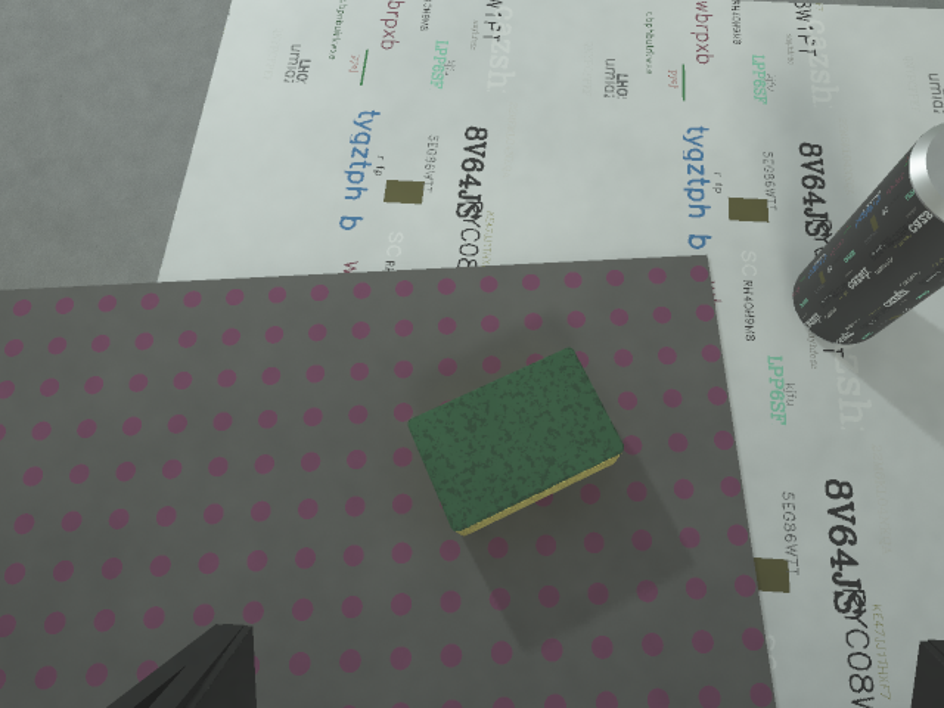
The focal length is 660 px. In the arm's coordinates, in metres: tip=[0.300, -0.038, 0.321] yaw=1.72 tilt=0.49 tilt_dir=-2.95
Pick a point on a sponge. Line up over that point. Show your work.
Sponge: at (515, 441)
Where the gripper would land: (548, 607)
Offset right in the picture ~ -0.018 m
Offset up in the picture ~ 0.076 m
Picture right, in the arm's axes = (cos(yaw), sin(yaw)) = (cos(1.72), sin(1.72)) = (-0.149, 0.989)
Picture up, in the arm's axes = (-sin(yaw), cos(yaw)) = (-0.989, -0.149)
Move = offset right * picture right + offset up * picture up = -0.018 * (-0.149, 0.989) + 0.076 * (-0.989, -0.149) = (-0.072, -0.029) m
New position = tip + move = (0.300, -0.038) + (-0.072, -0.029) = (0.228, -0.067) m
Distance to move = sqrt((-0.072)**2 + (-0.029)**2) = 0.078 m
Lined up already (within 0.02 m)? 0.078 >= 0.02, so no
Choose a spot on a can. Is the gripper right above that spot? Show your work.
Can: at (921, 229)
Where the gripper would land: (548, 607)
Offset right in the picture ~ 0.146 m
Offset up in the picture ~ 0.149 m
Picture right, in the arm's axes = (cos(yaw), sin(yaw)) = (cos(1.72), sin(1.72)) = (-0.149, 0.989)
Picture up, in the arm's axes = (-sin(yaw), cos(yaw)) = (-0.989, -0.149)
Move = offset right * picture right + offset up * picture up = 0.146 * (-0.149, 0.989) + 0.149 * (-0.989, -0.149) = (-0.169, 0.122) m
New position = tip + move = (0.300, -0.038) + (-0.169, 0.122) = (0.131, 0.084) m
Distance to move = sqrt((-0.169)**2 + 0.122**2) = 0.208 m
Lined up (within 0.02 m)? 0.208 >= 0.02, so no
